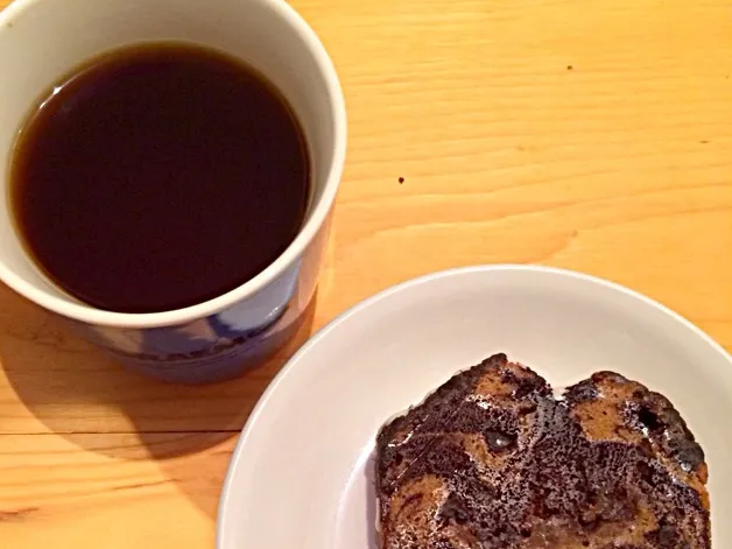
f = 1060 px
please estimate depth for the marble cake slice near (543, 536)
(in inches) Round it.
Approx. 10 inches

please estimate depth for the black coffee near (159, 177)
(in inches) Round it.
Approx. 10 inches

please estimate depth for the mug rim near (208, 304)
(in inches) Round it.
Approx. 9 inches

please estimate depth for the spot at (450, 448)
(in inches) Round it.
Approx. 11 inches

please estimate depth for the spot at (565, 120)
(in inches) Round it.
Approx. 13 inches

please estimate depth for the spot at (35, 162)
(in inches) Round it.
Approx. 10 inches

